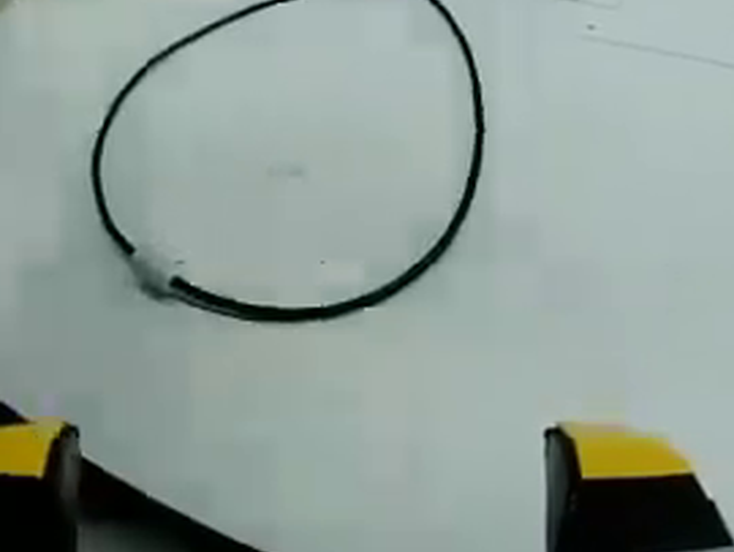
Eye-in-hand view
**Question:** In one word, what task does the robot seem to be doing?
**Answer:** Grasping

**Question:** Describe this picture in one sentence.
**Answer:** A thin black cable or cord with a whitish piece on it lies in a loop on a pale surface, with two black and yellow gripper fingers at the bottom of the view.

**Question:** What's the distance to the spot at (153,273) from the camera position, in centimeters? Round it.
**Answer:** 32

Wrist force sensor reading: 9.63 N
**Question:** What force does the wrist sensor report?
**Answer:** 9.63 N

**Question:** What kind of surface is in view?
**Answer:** A plain, pale whitish surface

